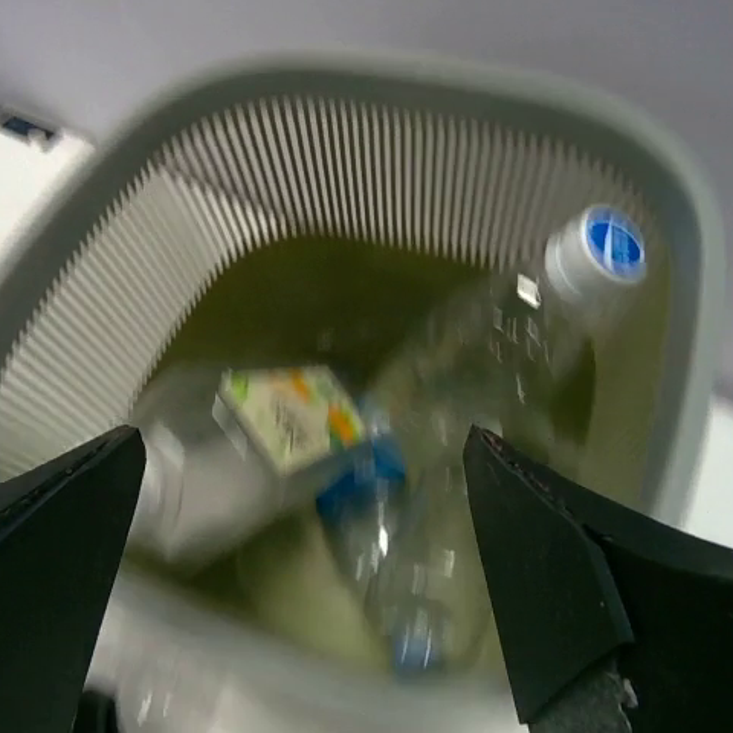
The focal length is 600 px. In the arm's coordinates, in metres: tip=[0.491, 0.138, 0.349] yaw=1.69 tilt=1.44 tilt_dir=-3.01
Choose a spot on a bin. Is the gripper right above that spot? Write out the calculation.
Bin: at (344, 145)
Spot straight below the gripper: (376, 630)
Gap right in the image ≈ 0.005 m (as if seen from straight overhead; perspective puts the point's pixel left of the landing spot)
Gap up in the image ≈ 0.190 m
Image right, in the arm's axes = (cos(yaw), sin(yaw)) = (cos(1.69), sin(1.69)) = (-0.119, 0.993)
Image up, in the arm's axes = (-sin(yaw), cos(yaw)) = (-0.993, -0.119)
Move = gap right * image right + gap up * image up = 0.005 * (-0.119, 0.993) + 0.190 * (-0.993, -0.119) = (-0.189, -0.018) m
New position = tip + move = (0.491, 0.138) + (-0.189, -0.018) = (0.302, 0.120) m
Length of the move = sqrt((-0.189)^2 + (-0.018)^2) = 0.190 m
Lined up (within 0.02 m)? 0.190 >= 0.02, so no
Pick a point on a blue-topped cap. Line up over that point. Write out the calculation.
Blue-topped cap: at (599, 245)
Spot straight below the gripper: (376, 630)
Gap right in the image ≈ 0.102 m
Gap up in the image ≈ 0.094 m
Image right, in the arm's axes = (cos(yaw), sin(yaw)) = (cos(1.69), sin(1.69)) = (-0.119, 0.993)
Image up, in the arm's axes = (-sin(yaw), cos(yaw)) = (-0.993, -0.119)
Move = gap right * image right + gap up * image up = 0.102 * (-0.119, 0.993) + 0.094 * (-0.993, -0.119) = (-0.105, 0.090) m
New position = tip + move = (0.491, 0.138) + (-0.105, 0.090) = (0.386, 0.228) m
Length of the move = sqrt((-0.105)^2 + 0.090^2) = 0.138 m
Already lined up (within 0.02 m)? 0.138 >= 0.02, so no
